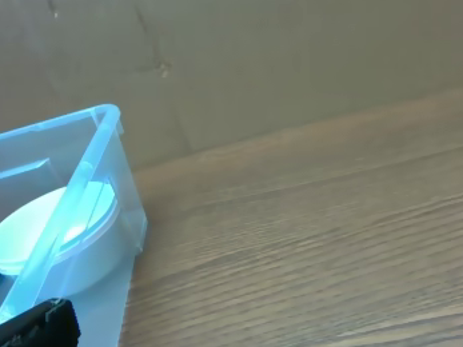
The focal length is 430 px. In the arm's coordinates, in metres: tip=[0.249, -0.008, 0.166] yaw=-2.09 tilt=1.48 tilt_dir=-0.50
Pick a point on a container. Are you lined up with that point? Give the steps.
Container: at (59, 154)
Going straight down, the gripper lands: below the image
Gap right in the image ≈ -0.259 m
Gap up in the image ≈ 0.336 m
Image right, in the arm's axes = (cos(yaw), sin(yaw)) = (cos(-2.09), sin(-2.09)) = (-0.496, -0.868)
Image up, in the arm's axes = (-sin(yaw), cos(yaw)) = (0.868, -0.496)
Move = gap right · image right + gap up · image up = -0.259 · (-0.496, -0.868) + 0.336 · (0.868, -0.496) = (0.420, 0.058) m
New position = tip + move = (0.249, -0.008) + (0.420, 0.058) = (0.669, 0.050) m
Distance to move = √(0.420² + 0.058²) = 0.424 m
Lined up (within 0.02 m)? 0.424 ≥ 0.02, so no
